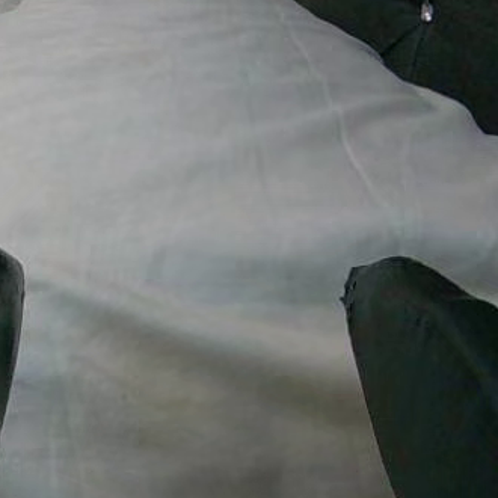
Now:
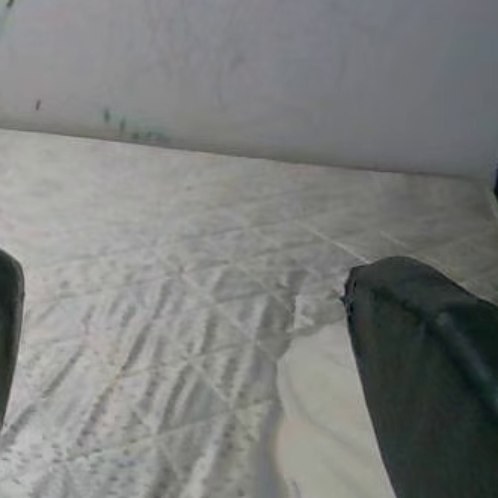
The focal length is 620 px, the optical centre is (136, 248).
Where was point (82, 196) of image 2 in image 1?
out of view
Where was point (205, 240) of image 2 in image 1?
out of view
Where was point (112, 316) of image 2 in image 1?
out of view
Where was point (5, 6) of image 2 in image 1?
out of view
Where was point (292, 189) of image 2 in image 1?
out of view
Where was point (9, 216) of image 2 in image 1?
out of view
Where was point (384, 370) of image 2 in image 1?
on the gripper
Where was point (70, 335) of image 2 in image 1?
out of view
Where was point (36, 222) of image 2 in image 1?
out of view
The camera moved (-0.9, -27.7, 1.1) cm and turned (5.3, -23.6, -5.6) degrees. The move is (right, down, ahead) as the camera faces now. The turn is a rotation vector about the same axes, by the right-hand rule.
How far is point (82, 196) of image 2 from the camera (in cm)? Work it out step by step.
Same point in image 1: out of view, so can't triangulate
Depth by eye ≈ 120.1 cm
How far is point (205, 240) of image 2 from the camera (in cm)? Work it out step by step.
Same point in image 1: out of view, so can't triangulate
Depth by eye ≈ 103.5 cm
